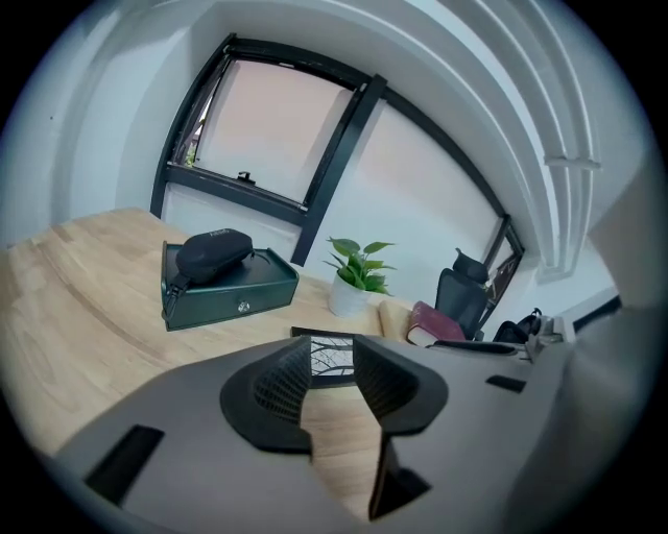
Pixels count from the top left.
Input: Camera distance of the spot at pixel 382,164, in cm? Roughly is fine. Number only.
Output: 78
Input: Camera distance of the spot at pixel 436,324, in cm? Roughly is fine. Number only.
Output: 35
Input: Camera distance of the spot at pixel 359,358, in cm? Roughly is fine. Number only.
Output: 9
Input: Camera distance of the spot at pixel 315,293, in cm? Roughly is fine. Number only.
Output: 45
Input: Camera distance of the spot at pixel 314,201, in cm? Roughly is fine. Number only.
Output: 72
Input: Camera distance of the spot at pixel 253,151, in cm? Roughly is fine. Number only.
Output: 70
